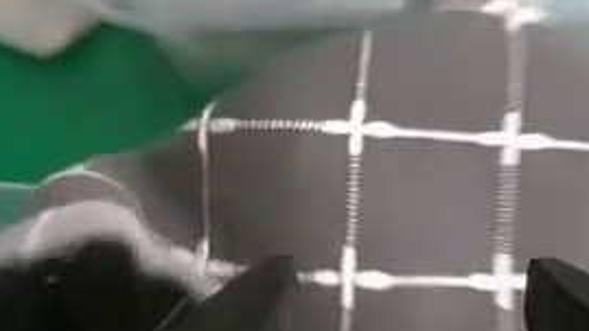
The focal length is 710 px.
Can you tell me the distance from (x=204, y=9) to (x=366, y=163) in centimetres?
6.9

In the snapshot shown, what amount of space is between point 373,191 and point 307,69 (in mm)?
35

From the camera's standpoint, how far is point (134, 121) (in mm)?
343

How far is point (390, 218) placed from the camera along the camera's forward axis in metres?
0.167

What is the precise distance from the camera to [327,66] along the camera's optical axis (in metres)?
0.175

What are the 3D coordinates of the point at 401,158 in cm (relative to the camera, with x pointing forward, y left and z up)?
(17.0, -2.6, 0.2)

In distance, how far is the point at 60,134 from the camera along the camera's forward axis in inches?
13.41

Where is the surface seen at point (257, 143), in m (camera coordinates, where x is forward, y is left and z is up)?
(0.171, 0.008, 0.005)

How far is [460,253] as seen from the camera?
16.7 centimetres

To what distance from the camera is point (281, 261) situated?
10.5 centimetres

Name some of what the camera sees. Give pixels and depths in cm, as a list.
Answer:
- white grid [522,226]: 16.9 cm

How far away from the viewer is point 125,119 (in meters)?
0.343

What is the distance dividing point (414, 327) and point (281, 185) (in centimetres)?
4.6

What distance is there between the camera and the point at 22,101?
343mm
